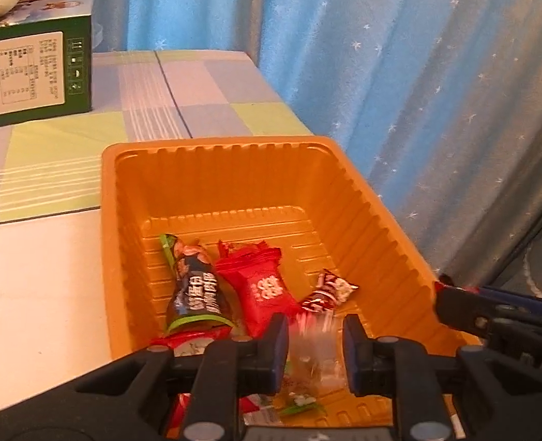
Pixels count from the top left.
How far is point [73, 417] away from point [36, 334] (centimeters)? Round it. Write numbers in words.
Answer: Twenty-two centimetres
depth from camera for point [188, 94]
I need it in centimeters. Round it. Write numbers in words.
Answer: Fifty-two centimetres
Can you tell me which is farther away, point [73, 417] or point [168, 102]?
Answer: Point [168, 102]
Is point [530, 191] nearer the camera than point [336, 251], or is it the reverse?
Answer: Point [336, 251]
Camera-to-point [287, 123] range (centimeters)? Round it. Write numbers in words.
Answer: Fifty-one centimetres
